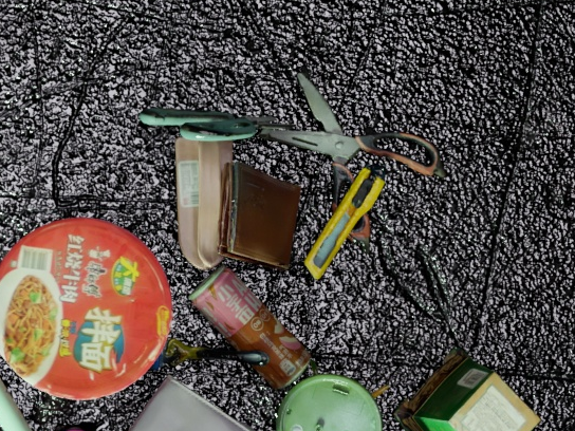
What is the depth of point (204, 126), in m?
1.041
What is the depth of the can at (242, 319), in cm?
108.3
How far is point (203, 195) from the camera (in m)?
1.033
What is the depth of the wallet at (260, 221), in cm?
106.6
